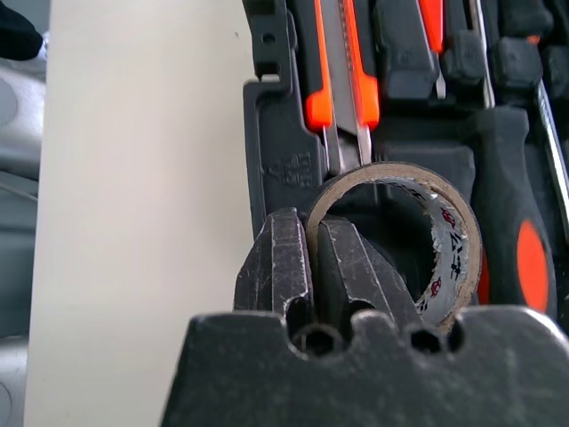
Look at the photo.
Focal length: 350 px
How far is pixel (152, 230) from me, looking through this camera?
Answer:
0.141 m.
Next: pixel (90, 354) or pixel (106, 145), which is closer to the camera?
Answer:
Pixel (90, 354).
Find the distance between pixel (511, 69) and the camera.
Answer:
0.138 m.
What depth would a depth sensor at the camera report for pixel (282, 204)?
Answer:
0.122 m.
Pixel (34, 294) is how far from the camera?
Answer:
0.134 m.
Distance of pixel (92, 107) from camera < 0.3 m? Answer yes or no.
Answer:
Yes.
